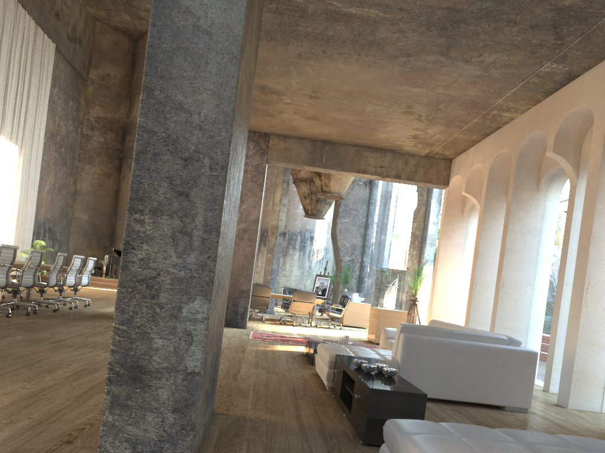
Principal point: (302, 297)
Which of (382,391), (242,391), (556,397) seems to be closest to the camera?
(382,391)

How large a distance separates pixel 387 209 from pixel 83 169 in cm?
1559

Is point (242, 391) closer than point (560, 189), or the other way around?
point (242, 391)

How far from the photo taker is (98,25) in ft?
75.6

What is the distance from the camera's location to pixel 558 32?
17.3ft

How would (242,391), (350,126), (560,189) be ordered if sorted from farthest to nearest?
(560,189)
(350,126)
(242,391)

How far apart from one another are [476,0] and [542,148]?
3189mm

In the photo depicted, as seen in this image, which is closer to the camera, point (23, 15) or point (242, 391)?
point (242, 391)

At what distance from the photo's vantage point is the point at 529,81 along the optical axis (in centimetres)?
646

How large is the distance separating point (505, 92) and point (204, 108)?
18.8 ft

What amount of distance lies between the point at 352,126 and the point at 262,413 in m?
6.65

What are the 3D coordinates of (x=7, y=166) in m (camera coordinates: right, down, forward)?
(-9.54, -4.21, 16.79)

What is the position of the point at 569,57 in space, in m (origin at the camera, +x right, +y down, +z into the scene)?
(2.96, -2.66, 5.76)

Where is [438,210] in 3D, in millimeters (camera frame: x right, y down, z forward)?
(6564, -4139, 25027)

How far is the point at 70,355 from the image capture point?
16.6ft

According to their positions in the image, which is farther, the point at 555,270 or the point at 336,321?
the point at 555,270

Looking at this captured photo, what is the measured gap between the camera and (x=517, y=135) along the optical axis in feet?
25.0

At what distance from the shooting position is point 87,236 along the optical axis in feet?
77.3

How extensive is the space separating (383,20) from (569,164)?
9.98ft

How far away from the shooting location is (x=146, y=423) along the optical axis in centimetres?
248

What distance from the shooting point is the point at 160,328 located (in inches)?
97.3

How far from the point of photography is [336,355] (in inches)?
186

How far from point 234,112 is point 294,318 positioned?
34.0 feet
